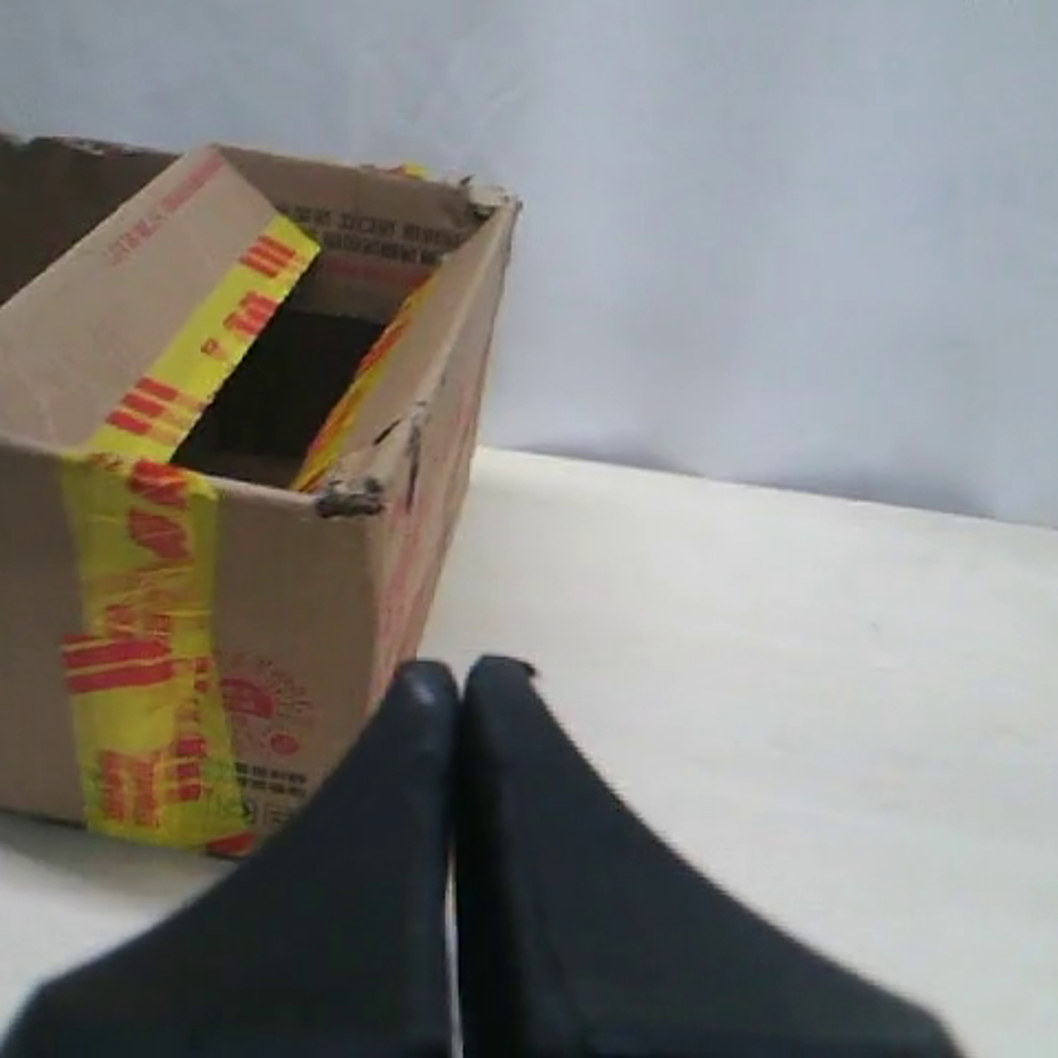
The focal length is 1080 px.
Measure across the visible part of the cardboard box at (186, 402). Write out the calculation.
Real size ≈ 36.5 cm
Endpoints: (107, 831), (234, 149)
Size in pixels = √((234 - 107)² + (831 - 149)²) = 694 px
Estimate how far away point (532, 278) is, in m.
0.691
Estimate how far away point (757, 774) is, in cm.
52.8
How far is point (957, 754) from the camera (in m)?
0.544
